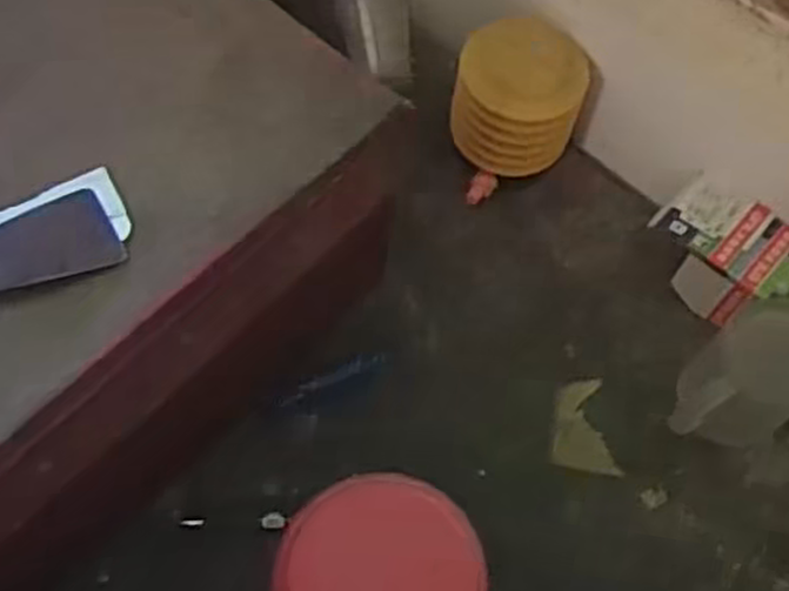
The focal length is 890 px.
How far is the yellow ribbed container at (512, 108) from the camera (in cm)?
68.0
